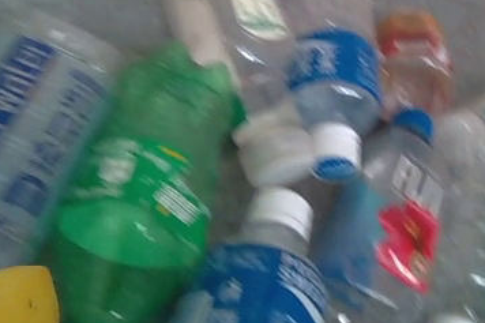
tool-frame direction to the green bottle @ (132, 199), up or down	Down
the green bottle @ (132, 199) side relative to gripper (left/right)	Left
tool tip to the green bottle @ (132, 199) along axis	0.10m
